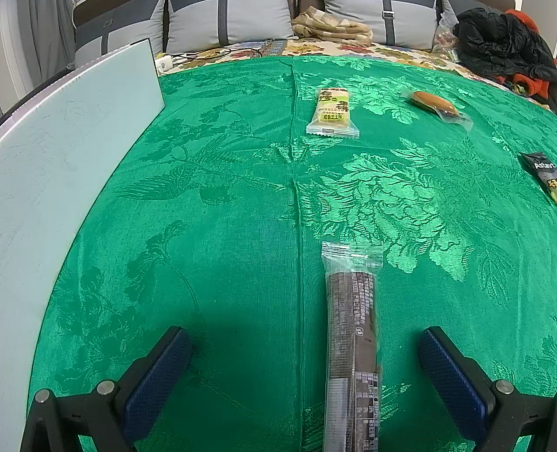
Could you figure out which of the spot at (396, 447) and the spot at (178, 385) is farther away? the spot at (178, 385)
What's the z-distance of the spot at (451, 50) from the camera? about 82.9cm
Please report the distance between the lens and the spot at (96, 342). about 11.1cm
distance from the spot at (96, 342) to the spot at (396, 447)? about 15.4cm
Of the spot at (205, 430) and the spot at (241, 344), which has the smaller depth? the spot at (205, 430)
